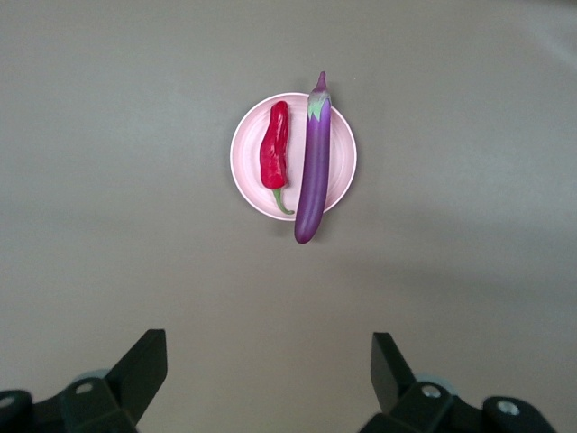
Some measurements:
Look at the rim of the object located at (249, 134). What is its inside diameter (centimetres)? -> 19
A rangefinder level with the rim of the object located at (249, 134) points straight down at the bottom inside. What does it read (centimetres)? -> 2
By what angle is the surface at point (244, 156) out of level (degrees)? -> 17
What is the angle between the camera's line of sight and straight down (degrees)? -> 8
